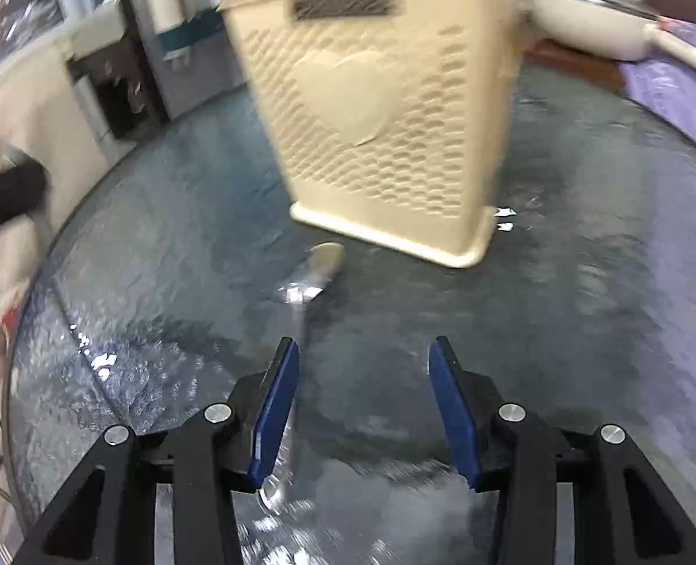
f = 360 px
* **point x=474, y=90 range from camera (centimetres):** 11.4
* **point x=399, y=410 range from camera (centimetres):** 15.6
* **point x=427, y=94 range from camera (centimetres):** 12.7
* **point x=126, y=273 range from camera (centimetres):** 24.4
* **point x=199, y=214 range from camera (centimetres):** 27.4
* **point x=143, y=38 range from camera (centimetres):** 54.8
